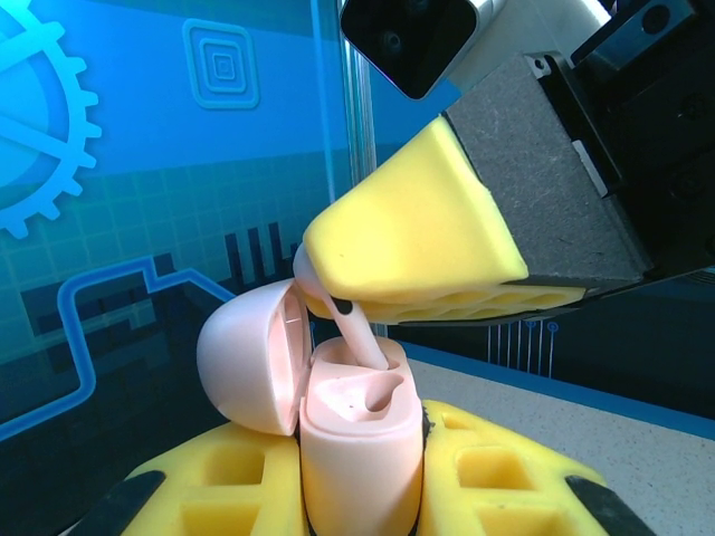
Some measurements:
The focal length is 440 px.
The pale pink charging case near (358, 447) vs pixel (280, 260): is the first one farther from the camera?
No
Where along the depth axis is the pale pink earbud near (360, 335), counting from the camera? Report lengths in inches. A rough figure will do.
About 3 in.
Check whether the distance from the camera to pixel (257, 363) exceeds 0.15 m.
No
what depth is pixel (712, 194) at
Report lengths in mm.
Approximately 91 mm.
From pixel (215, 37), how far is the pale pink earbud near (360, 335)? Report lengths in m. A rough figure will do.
The distance is about 0.65 m.
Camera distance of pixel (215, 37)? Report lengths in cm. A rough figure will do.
It's about 61 cm away.
